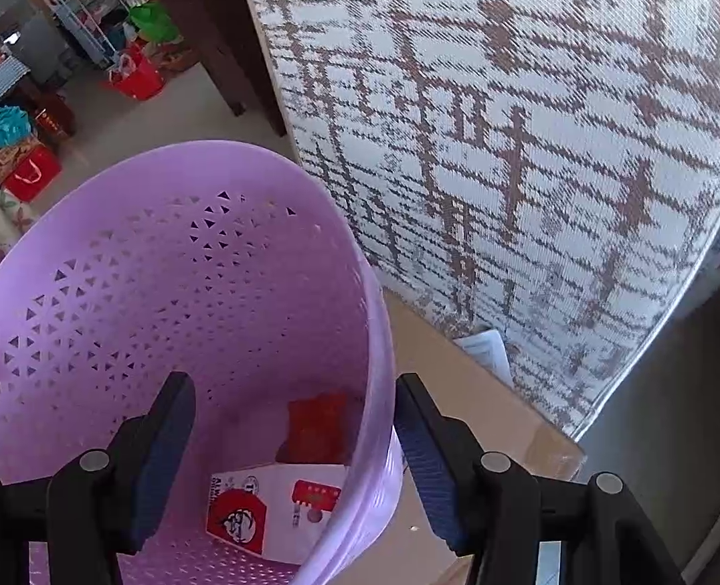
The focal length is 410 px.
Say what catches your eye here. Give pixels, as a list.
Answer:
- red wrapper (319, 428)

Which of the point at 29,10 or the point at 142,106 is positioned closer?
the point at 142,106

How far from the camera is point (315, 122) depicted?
1.249 ft

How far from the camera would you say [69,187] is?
1.854m

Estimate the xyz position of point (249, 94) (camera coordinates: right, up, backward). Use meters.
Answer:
(-0.384, 0.724, -1.332)

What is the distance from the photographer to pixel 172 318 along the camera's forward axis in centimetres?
22.7

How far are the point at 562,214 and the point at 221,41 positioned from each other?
1.275 metres

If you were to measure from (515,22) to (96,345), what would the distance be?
30.1 cm

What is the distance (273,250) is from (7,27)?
5243 millimetres

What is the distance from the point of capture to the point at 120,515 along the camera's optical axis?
0.059 m

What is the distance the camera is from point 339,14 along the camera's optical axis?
0.255 m

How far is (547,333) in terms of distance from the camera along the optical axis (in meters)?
0.341

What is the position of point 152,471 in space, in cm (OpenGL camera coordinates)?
(-4.3, -4.0, -7.5)

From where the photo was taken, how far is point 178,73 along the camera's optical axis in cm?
215.1

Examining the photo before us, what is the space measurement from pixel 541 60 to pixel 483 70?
0.042 metres

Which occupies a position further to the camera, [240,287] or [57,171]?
[57,171]

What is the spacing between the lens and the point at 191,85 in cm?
198.7

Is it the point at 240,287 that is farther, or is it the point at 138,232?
the point at 240,287
